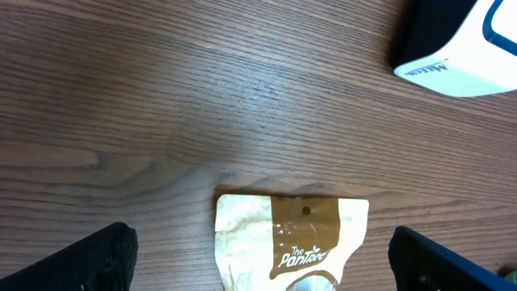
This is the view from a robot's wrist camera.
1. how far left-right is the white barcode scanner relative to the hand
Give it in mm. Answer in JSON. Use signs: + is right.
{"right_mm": 134}
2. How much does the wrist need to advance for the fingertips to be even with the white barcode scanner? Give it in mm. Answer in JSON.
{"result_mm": 115}
